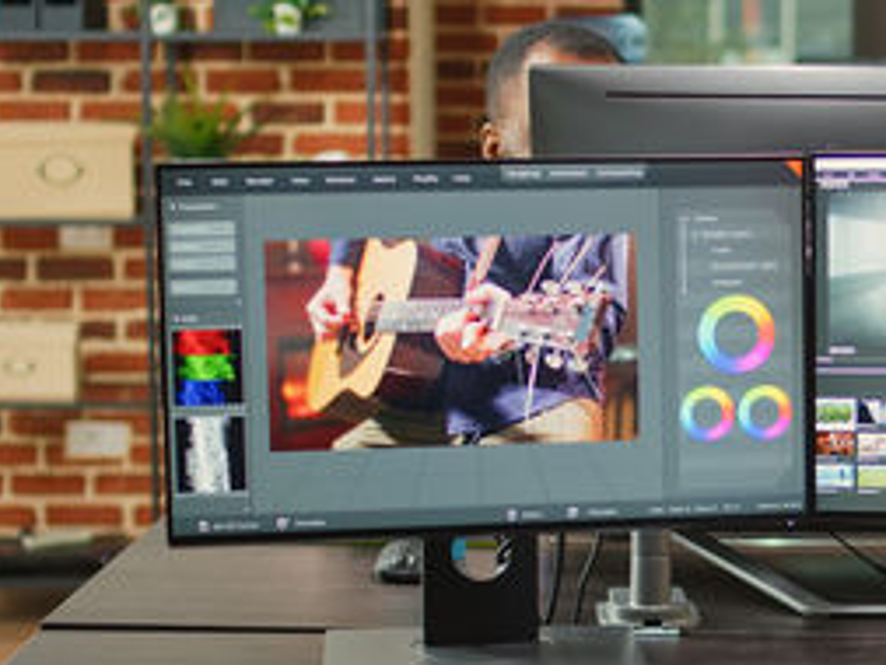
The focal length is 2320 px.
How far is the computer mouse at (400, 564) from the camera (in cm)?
232.4
